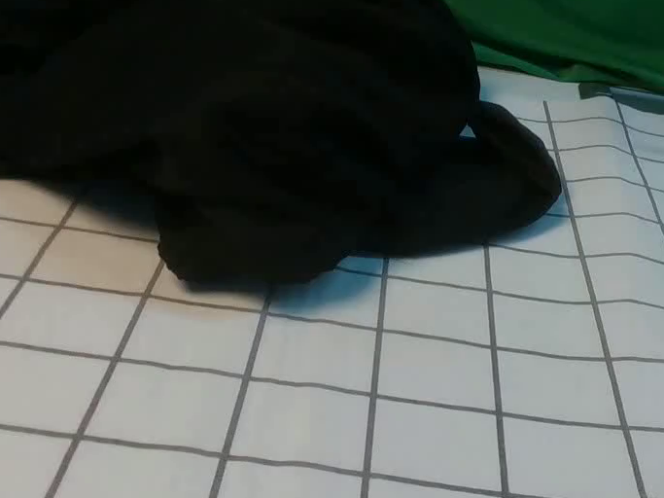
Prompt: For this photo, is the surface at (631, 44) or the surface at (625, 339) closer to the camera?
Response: Between the surface at (631, 44) and the surface at (625, 339), the lens is nearest to the surface at (625, 339).

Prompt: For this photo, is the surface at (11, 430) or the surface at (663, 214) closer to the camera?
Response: Between the surface at (11, 430) and the surface at (663, 214), the lens is nearest to the surface at (11, 430).

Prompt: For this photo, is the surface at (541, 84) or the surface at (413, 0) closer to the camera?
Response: Between the surface at (541, 84) and the surface at (413, 0), the lens is nearest to the surface at (413, 0).

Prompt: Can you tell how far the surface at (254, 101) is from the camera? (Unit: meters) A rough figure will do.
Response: The distance from the camera to the surface at (254, 101) is 0.34 metres.

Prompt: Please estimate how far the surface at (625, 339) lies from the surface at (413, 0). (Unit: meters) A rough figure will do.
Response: The 3D distance between the surface at (625, 339) and the surface at (413, 0) comes to 0.18 metres.

